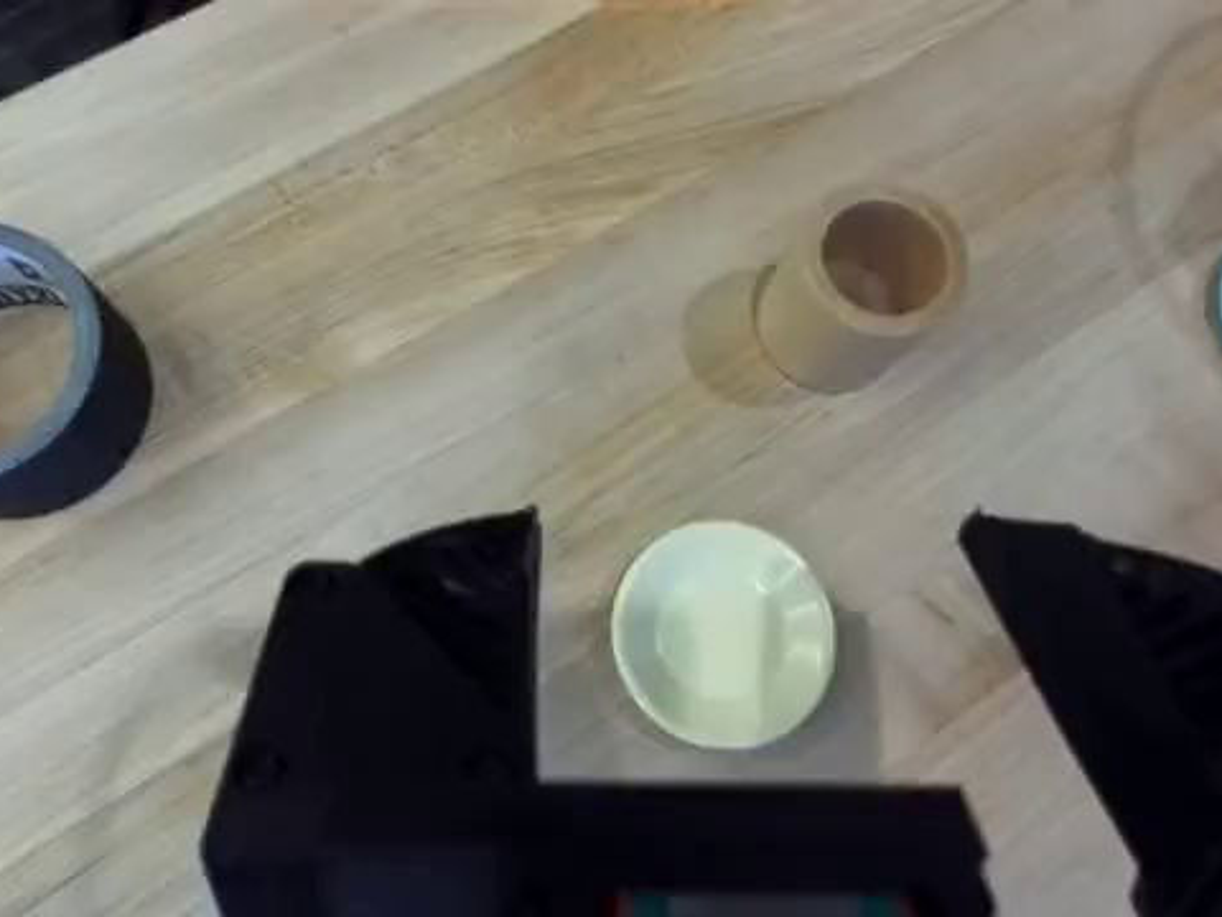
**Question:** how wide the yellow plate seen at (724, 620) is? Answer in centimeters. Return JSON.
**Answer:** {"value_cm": 7.9}

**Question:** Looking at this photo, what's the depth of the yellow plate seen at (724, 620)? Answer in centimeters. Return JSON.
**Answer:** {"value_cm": 33.5}

